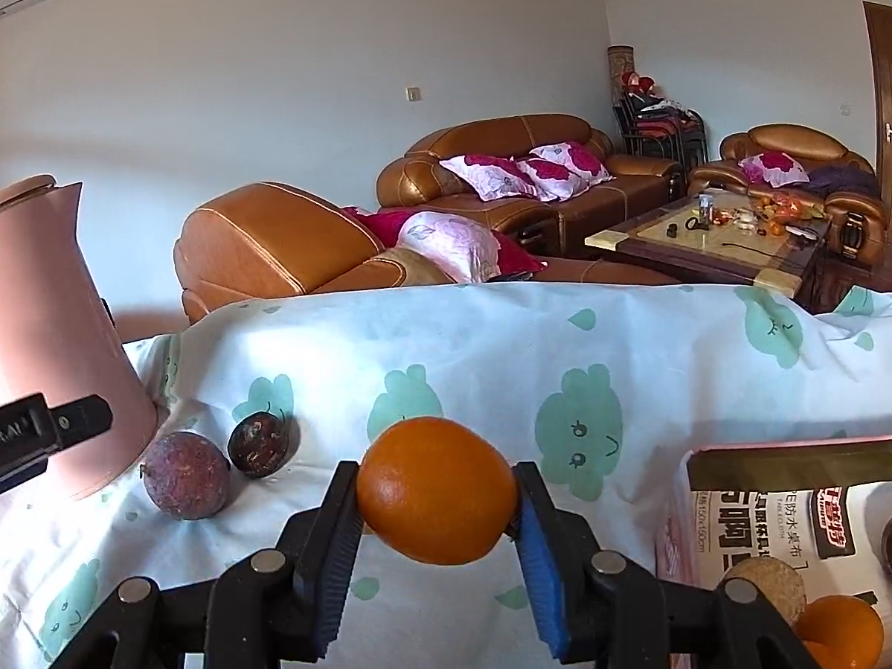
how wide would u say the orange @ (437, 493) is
3.7 cm
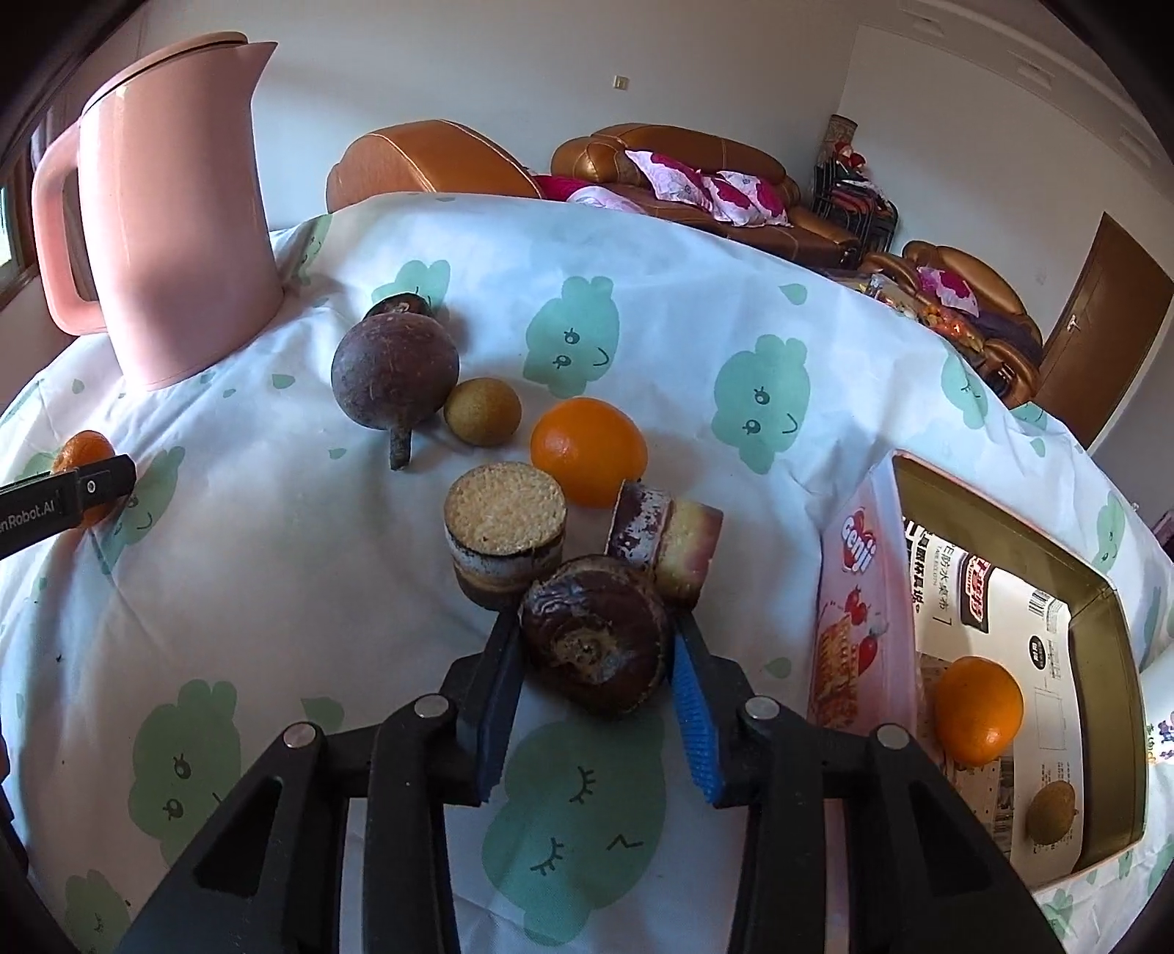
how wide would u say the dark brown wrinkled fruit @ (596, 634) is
3.5 cm
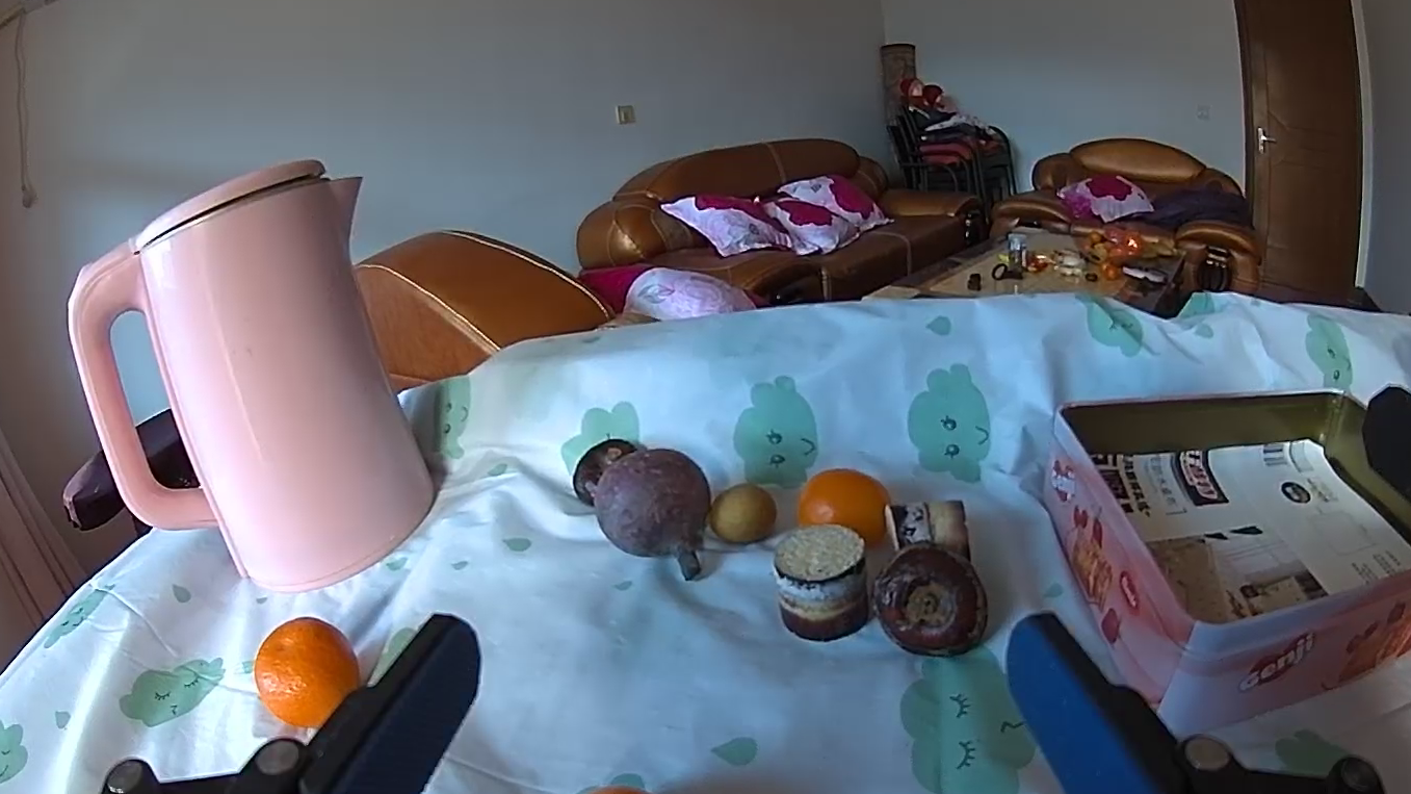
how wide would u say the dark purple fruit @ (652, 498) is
4.9 cm
